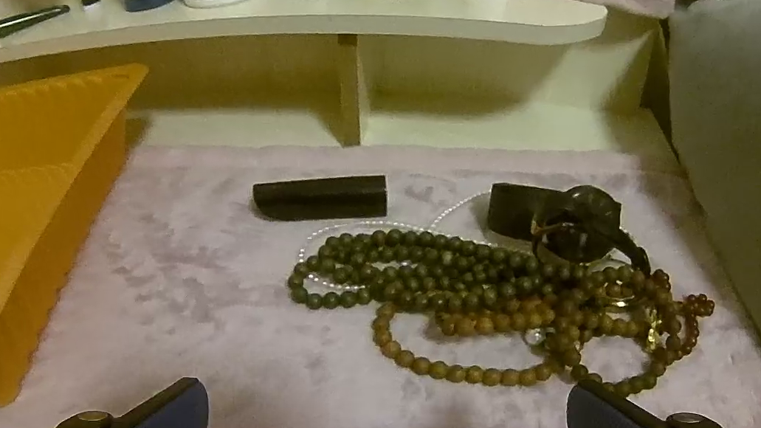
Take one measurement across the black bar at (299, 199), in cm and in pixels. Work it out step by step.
Physical size ≈ 7.6 cm
Edges: (251, 202), (386, 195)
Apparent size = √((386 − 251)² + (202 − 195)²) = 135 px
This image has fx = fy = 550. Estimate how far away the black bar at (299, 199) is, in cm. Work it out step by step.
Distance from the camera = focal length × physical size ÷ apparent size = 550 × 7.6 ÷ 135 = 31.0 cm
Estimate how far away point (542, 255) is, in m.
0.262
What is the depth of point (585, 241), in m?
0.276
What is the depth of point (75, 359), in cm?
24.1
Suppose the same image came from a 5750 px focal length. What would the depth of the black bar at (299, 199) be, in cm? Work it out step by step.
Distance from the camera = focal length × physical size ÷ apparent size = 5750 × 7.6 ÷ 135 = 323.7 cm
